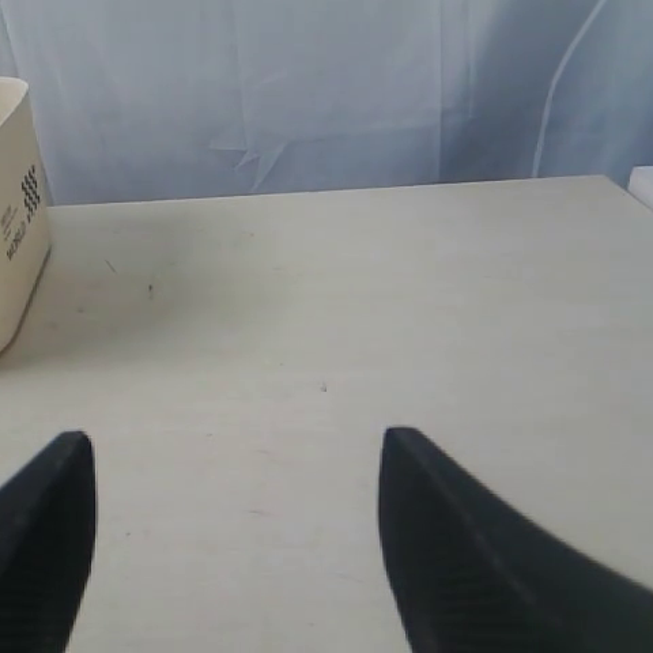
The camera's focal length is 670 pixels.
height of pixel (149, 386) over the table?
Measured up from the table, pixel (149, 386) is at 0.0 cm.
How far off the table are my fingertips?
The fingertips are 17.8 cm off the table.
